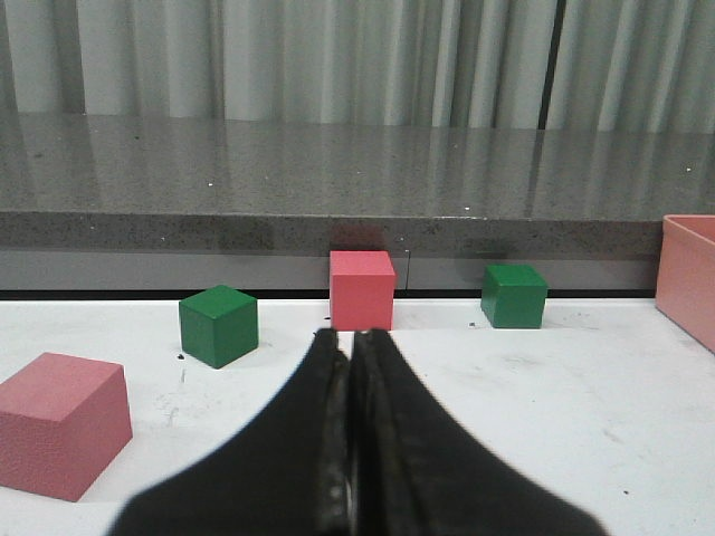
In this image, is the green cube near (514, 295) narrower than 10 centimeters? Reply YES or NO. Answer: YES
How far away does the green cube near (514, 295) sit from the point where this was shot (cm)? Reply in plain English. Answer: It's about 53.6 centimeters away.
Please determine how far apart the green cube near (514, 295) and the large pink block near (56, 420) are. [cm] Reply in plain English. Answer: Estimated: 39.6 centimeters.
